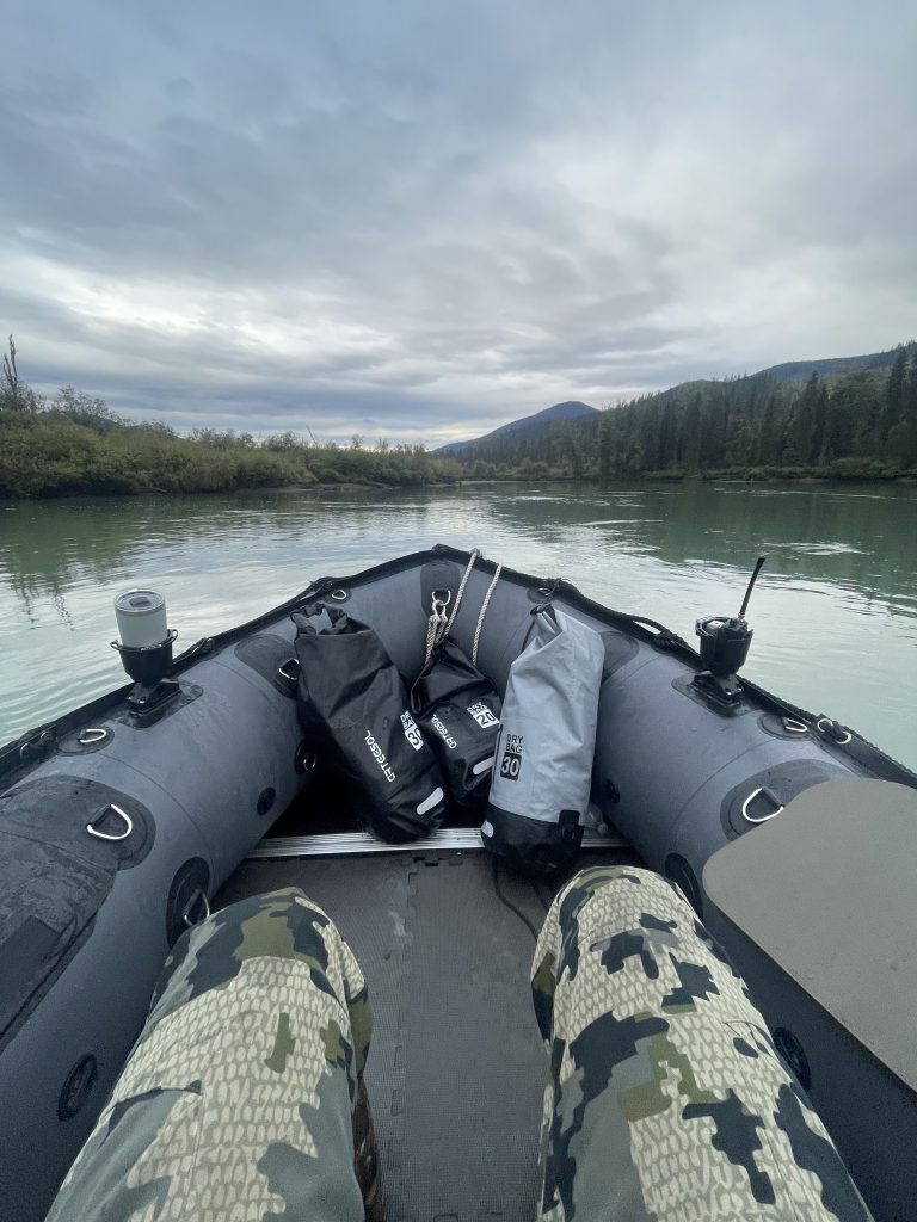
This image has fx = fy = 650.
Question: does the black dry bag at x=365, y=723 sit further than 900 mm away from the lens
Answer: yep

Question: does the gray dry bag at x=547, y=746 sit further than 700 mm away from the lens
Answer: yep

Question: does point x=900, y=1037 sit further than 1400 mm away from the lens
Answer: nope

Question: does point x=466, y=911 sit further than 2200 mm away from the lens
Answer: nope

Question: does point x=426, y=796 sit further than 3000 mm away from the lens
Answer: nope

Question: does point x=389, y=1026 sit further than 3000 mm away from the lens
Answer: nope

